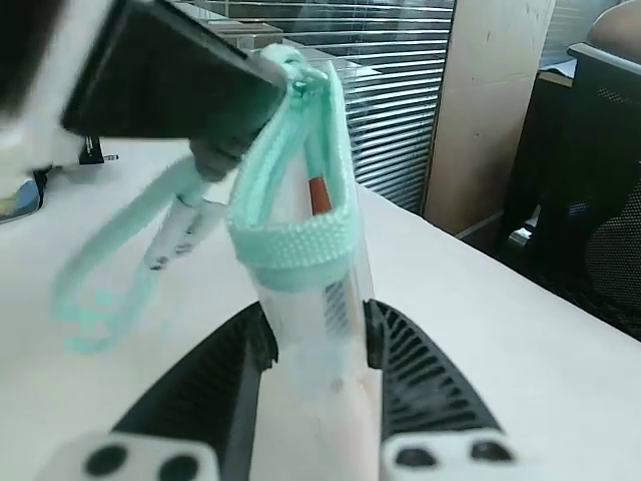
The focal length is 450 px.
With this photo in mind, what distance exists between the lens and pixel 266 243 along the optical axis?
3.77 inches

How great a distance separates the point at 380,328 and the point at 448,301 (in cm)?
25.5

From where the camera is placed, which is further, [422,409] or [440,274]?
[440,274]

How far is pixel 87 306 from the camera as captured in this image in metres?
0.311

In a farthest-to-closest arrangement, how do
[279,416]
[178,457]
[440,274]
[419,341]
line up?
1. [440,274]
2. [279,416]
3. [419,341]
4. [178,457]

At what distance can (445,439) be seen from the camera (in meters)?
0.078

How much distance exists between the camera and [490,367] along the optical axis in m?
0.314

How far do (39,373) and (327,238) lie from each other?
254 millimetres

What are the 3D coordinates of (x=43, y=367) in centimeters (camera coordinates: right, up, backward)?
(-17.1, -7.5, -27.0)

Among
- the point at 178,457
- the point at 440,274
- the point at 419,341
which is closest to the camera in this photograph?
the point at 178,457

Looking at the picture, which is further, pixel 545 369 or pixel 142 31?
pixel 545 369

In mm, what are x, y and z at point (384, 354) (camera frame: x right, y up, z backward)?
(13, -27, -108)

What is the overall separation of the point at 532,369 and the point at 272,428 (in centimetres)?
18.5

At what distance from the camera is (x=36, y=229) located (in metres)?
0.363

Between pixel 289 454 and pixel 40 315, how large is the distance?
0.621 feet

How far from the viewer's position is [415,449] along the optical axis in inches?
3.01

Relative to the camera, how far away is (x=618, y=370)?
326 mm

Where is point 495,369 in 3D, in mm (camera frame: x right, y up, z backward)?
(114, -89, -313)

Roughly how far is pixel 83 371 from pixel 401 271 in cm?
24.1

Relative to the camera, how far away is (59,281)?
325 mm

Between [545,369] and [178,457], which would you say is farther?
[545,369]

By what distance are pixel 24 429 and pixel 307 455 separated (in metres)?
0.152

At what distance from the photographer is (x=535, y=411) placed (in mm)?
291
